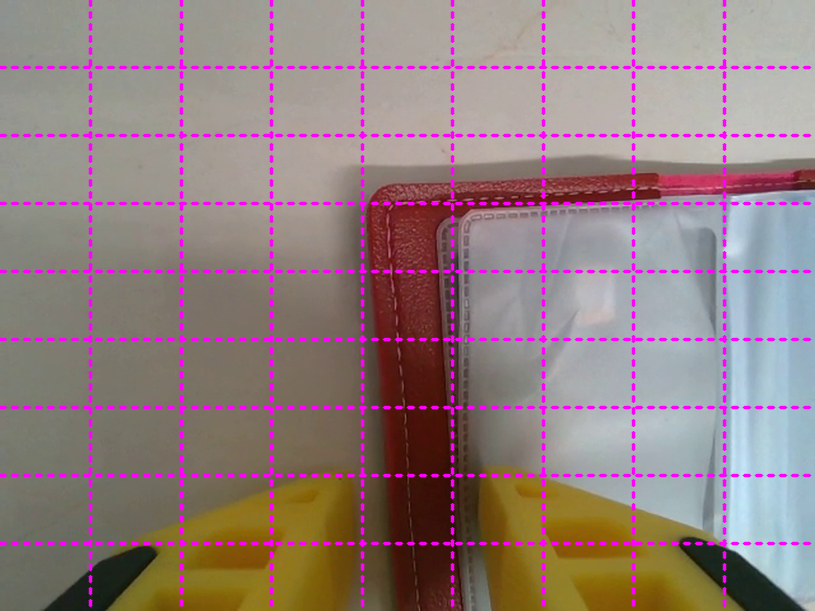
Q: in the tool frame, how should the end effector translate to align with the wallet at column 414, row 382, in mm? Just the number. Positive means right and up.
[0, 20]

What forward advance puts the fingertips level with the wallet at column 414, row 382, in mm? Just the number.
7

